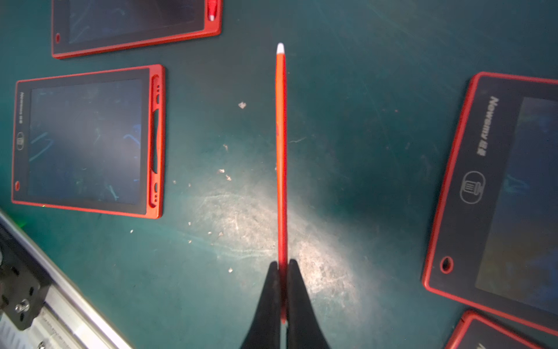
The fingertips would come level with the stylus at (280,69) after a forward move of 4 cm.
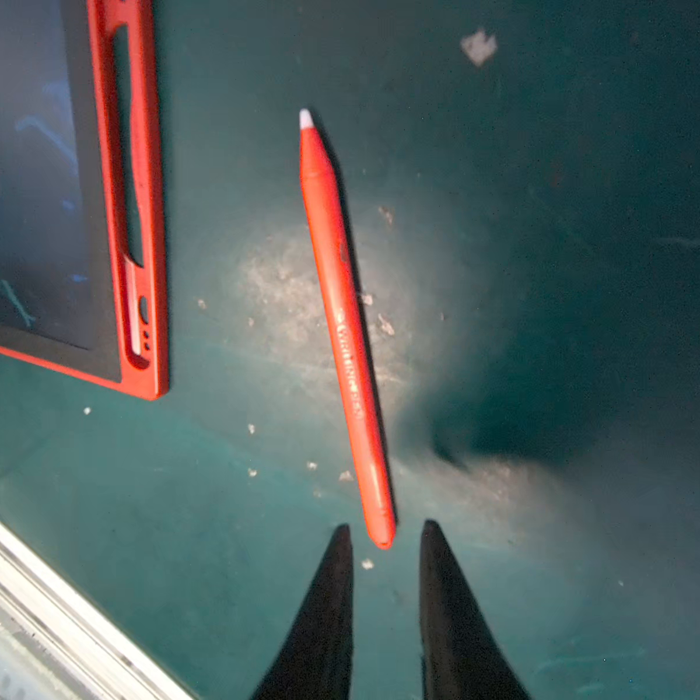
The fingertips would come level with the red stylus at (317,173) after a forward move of 4 cm.
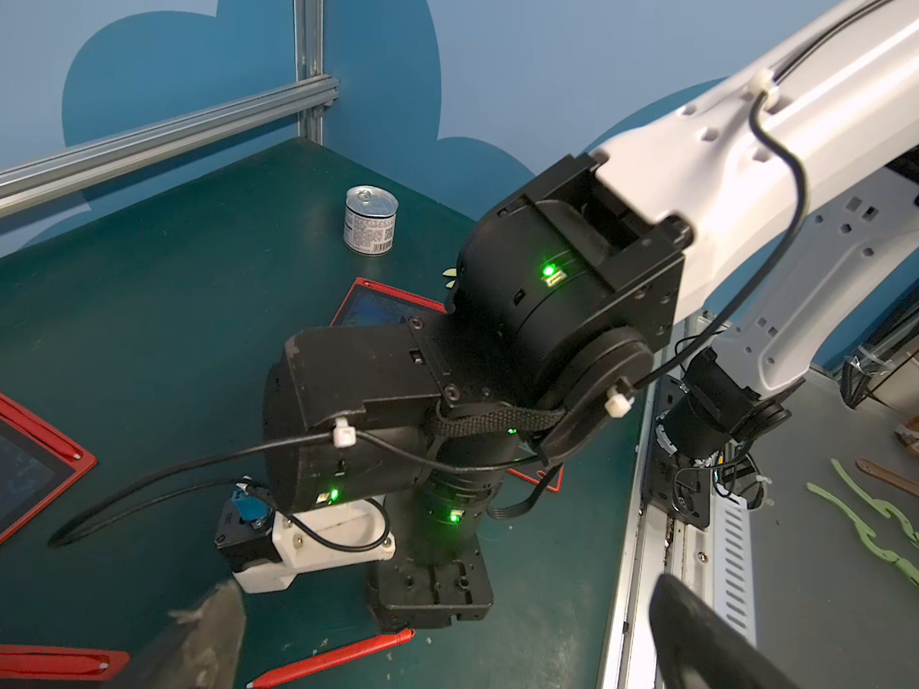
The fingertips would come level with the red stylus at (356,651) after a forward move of 12 cm.
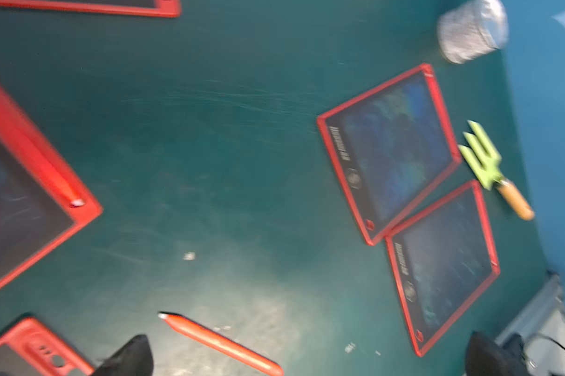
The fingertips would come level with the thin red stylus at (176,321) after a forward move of 9 cm.
